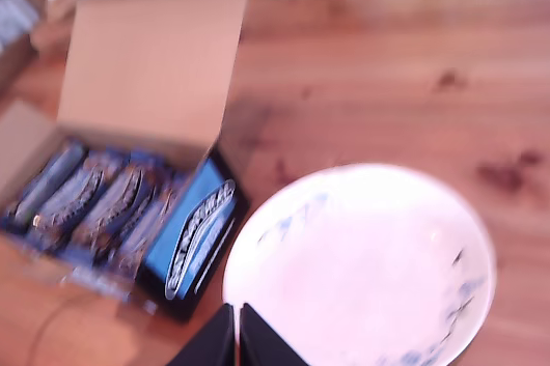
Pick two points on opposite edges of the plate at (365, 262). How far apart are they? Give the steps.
Real size ~ 18.8 cm
Edges: (271, 198), (469, 342)
Size in pixels = sqrt((469 - 271)**2 + (342 - 198)**2) = 245 px
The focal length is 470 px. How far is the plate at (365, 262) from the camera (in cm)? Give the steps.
Distance = focal length * real size / size in pixels = 470 * 18.8 / 245 = 36.1 cm
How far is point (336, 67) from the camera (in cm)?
54.3
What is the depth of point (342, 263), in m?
0.381
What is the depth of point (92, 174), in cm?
49.7
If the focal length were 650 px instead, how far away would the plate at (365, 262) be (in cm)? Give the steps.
Distance = focal length * real size / size in pixels = 650 * 18.8 / 245 = 49.9 cm
